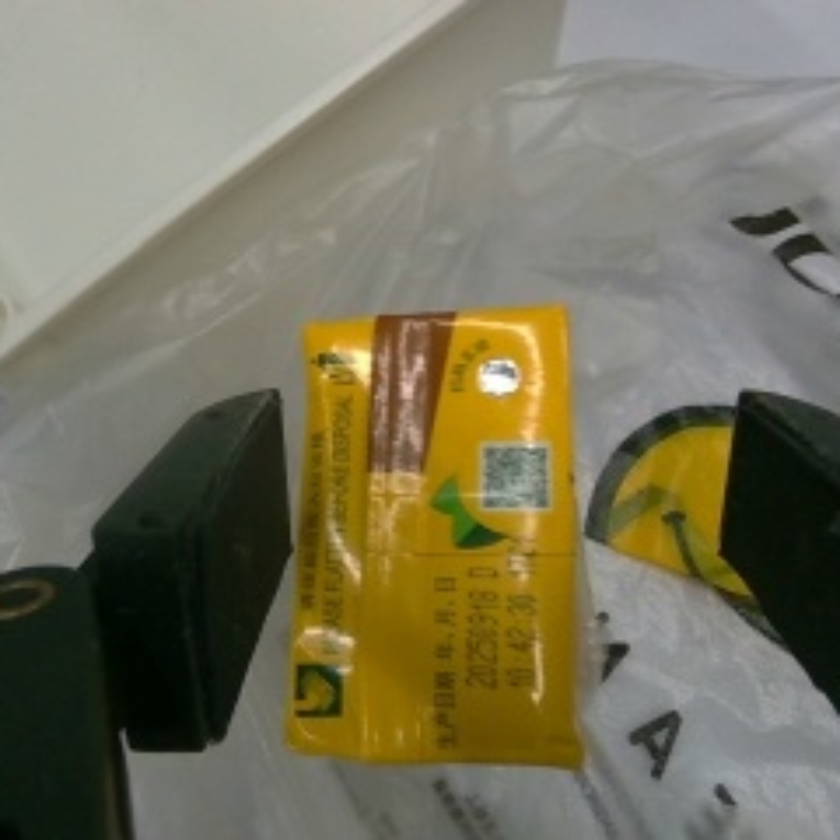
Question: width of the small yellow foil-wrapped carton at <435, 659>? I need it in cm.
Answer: Probably around 3.7 cm.

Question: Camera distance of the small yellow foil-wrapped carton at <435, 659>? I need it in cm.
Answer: Its depth is about 10.0 cm.

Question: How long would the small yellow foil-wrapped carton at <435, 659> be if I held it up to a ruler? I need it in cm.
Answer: Probably 6.2 cm.

